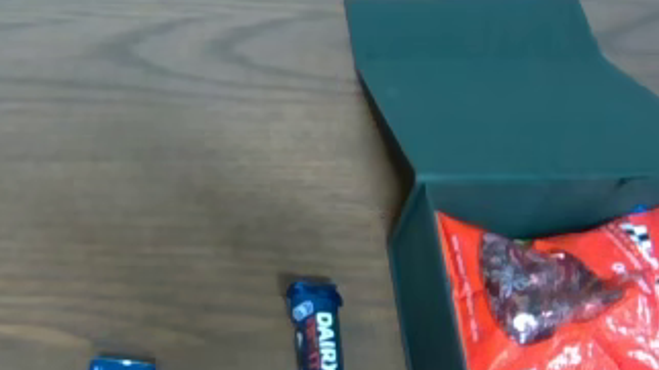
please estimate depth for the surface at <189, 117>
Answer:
Looks like 19.8 in.
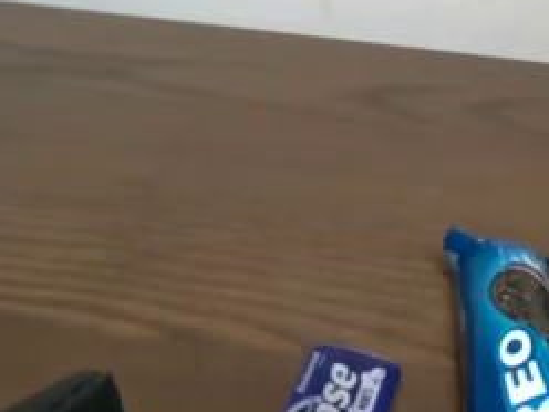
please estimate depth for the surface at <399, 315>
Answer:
Looks like 13.7 in.
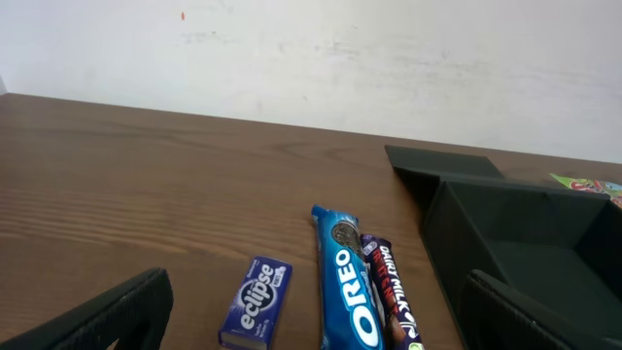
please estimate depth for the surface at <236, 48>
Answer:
Looks like 22.3 in.
